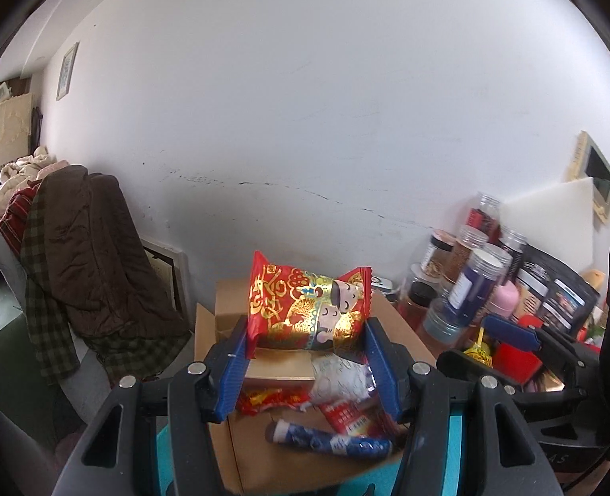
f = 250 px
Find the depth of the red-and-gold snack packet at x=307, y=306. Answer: Roughly 10.5 centimeters.
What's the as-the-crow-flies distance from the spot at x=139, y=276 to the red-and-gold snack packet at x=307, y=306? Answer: Straight line: 73.8 centimeters.
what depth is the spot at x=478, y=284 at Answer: The spot at x=478, y=284 sits about 28.9 centimeters away.
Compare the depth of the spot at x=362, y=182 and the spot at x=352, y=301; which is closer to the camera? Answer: The spot at x=352, y=301, by the look of it.
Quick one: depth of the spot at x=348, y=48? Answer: Close to 38.8 centimeters.
